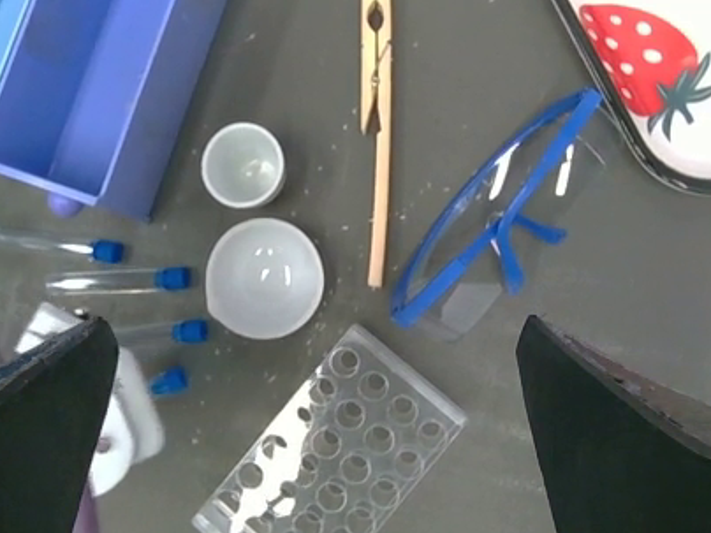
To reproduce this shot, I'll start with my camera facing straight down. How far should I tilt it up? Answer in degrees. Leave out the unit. 7
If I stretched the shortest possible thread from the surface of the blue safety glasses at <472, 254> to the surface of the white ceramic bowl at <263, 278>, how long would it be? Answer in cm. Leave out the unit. 3.7
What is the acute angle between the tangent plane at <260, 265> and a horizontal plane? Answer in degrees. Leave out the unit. 9
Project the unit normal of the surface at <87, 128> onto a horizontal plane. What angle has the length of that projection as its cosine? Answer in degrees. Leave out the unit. 89
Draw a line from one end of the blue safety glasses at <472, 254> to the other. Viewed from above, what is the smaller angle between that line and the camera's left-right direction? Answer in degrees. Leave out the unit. 48
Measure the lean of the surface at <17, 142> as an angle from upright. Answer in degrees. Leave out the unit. 1
